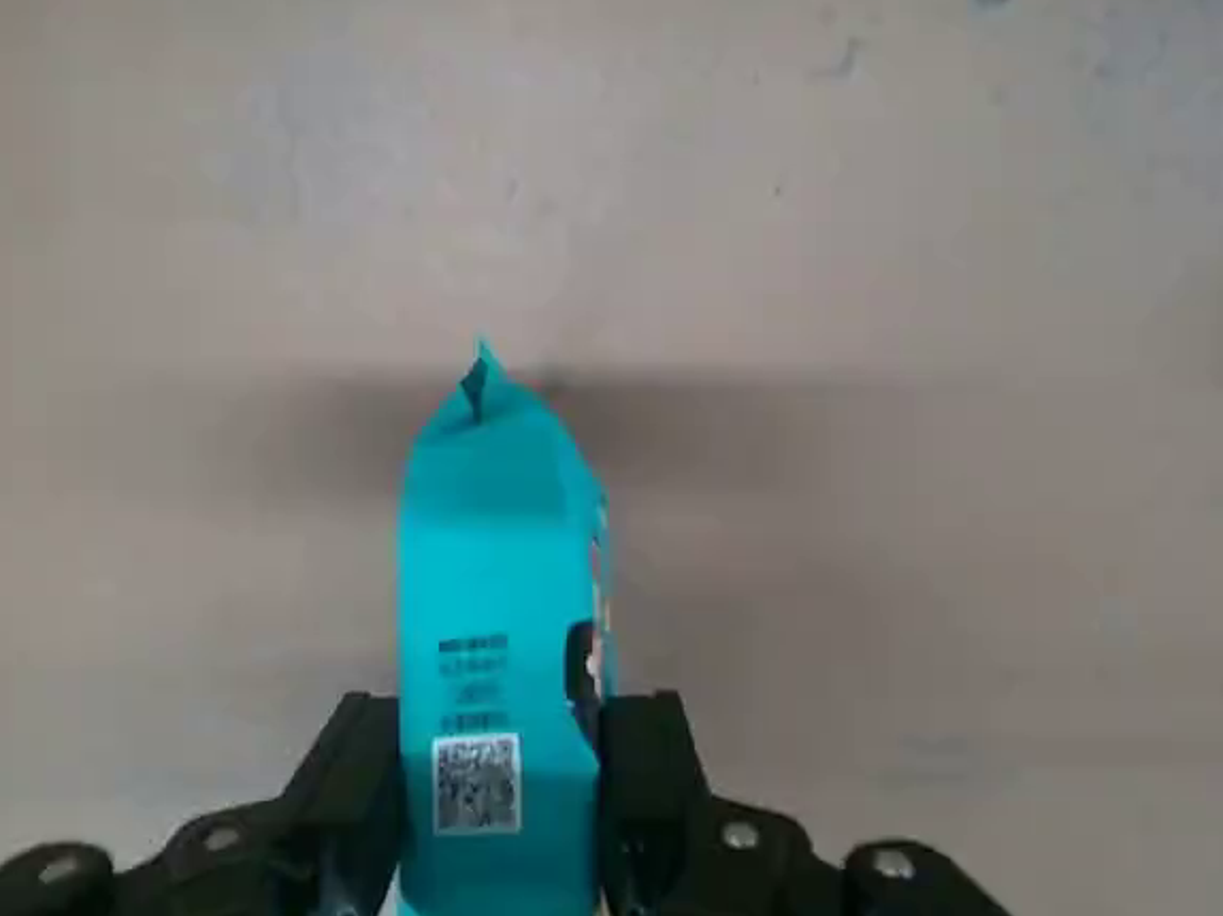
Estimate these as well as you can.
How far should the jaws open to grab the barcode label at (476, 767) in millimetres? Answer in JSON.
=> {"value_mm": 12}
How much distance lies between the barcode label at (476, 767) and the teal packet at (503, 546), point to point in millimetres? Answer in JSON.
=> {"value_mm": 32}
